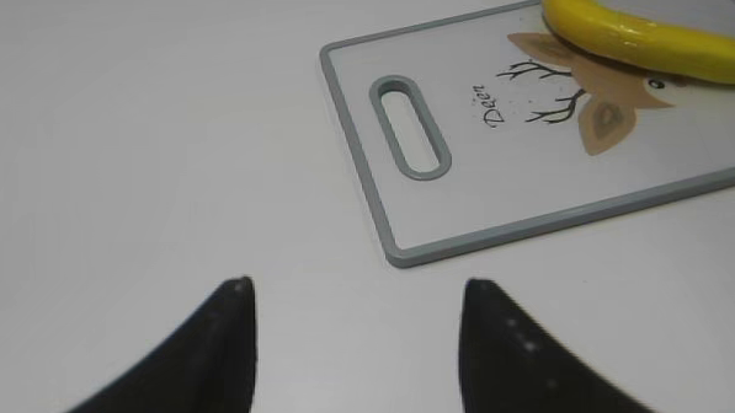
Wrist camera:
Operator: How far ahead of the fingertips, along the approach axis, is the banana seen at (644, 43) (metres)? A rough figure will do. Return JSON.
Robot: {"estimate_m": 0.35}
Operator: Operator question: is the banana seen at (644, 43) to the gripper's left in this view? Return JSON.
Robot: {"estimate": false}
